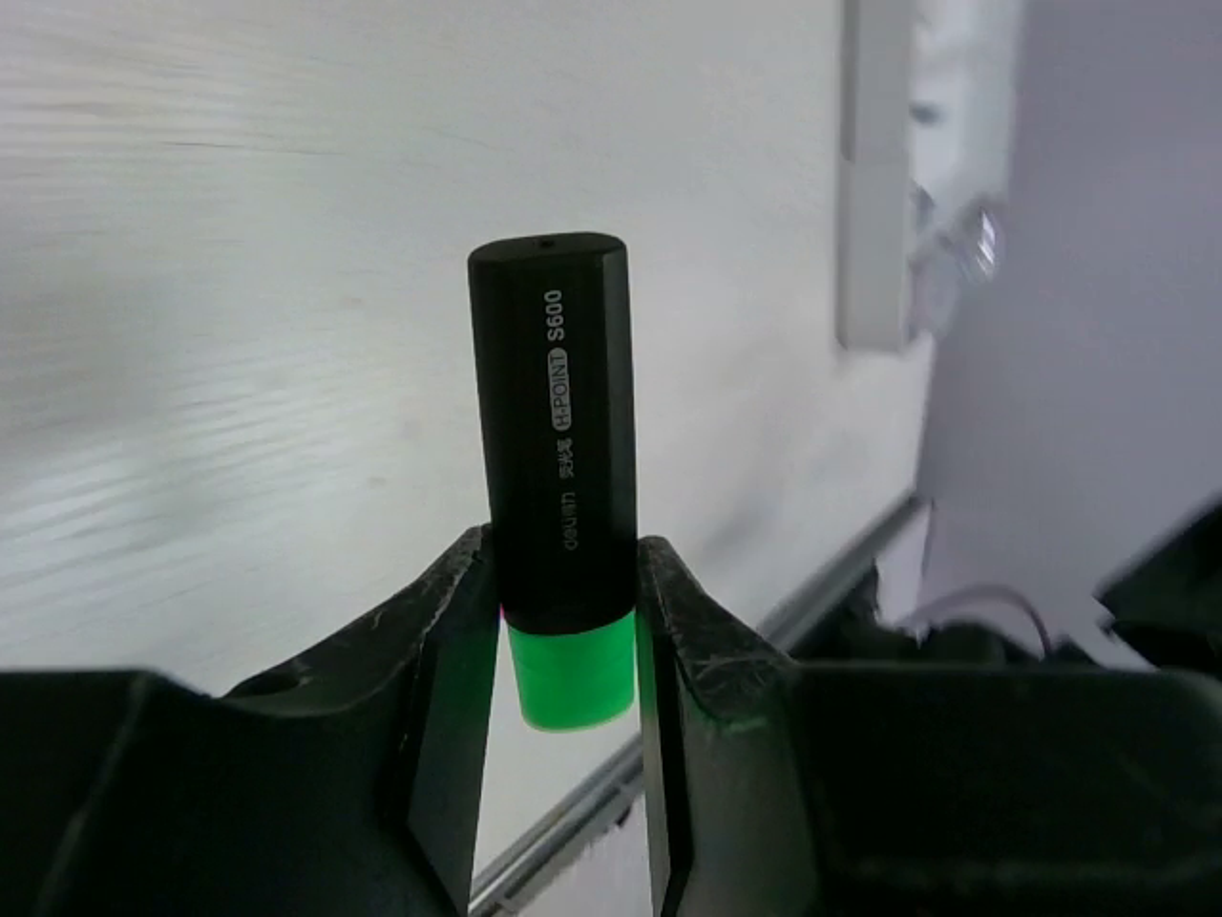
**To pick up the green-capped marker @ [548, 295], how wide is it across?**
26 millimeters.

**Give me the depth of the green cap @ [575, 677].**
146 millimeters.

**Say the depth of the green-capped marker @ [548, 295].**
118 millimeters.

